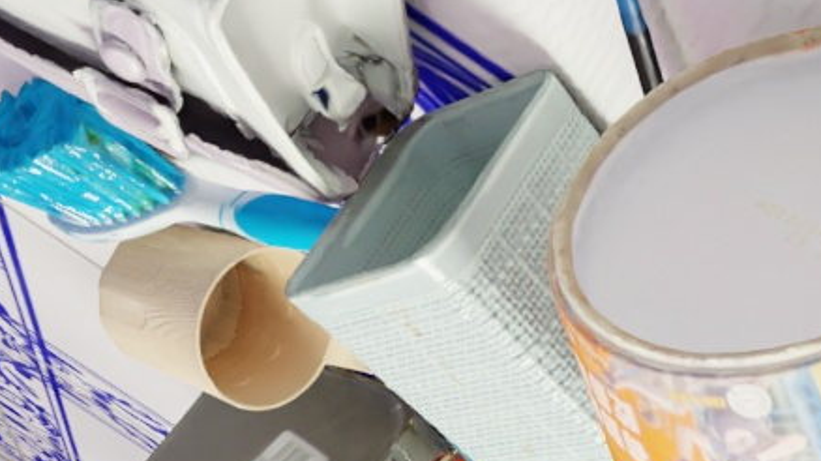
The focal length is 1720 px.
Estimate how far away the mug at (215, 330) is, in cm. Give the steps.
Edge pixels: (98, 292), (362, 368)
Actual size ≈ 14.5 cm
Size in pixels = √((362 - 98)² + (368 - 292)²) = 275 px
Depth = focal length × actual size / size in pixels = 1720 × 14.5 / 275 = 90.7 cm
